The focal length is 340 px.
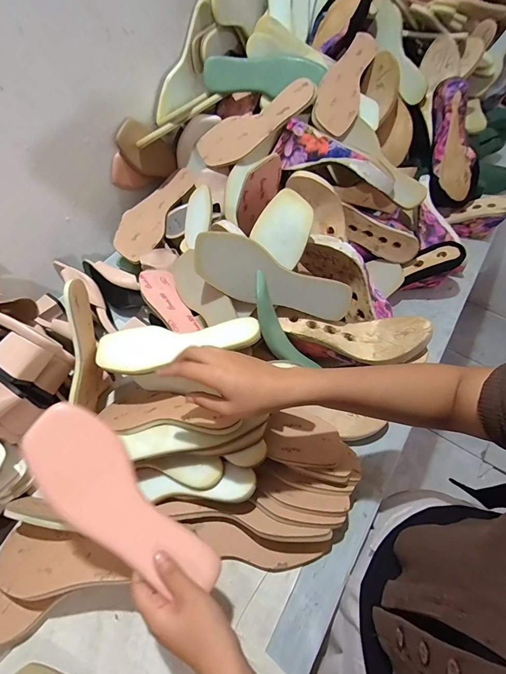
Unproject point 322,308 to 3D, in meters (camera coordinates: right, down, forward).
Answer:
(0.108, -0.043, 0.530)

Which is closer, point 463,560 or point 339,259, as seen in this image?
point 463,560

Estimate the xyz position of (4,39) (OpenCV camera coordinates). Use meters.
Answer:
(-0.315, -0.377, 0.440)

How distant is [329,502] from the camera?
439mm

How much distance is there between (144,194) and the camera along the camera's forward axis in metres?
0.730

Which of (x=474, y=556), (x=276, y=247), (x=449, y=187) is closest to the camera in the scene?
(x=474, y=556)

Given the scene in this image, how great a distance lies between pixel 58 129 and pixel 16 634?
0.695m

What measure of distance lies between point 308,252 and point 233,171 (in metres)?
0.268

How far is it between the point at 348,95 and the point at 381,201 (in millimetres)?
203

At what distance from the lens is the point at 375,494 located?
0.498 meters

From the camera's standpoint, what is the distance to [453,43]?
0.709m

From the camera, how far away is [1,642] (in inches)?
15.35

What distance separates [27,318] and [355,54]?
76.3 centimetres

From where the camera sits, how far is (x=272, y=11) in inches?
27.65

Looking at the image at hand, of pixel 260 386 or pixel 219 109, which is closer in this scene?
pixel 260 386

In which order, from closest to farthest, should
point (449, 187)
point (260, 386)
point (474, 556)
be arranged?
point (474, 556), point (260, 386), point (449, 187)

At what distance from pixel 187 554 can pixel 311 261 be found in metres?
0.458

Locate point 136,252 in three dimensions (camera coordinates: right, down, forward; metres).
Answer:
(-0.225, -0.162, 0.664)

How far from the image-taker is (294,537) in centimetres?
42.4

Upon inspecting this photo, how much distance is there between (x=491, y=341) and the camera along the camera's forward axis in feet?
4.885

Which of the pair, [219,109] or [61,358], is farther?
[219,109]

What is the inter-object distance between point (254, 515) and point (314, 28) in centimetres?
92.4

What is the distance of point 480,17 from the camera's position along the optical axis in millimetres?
861
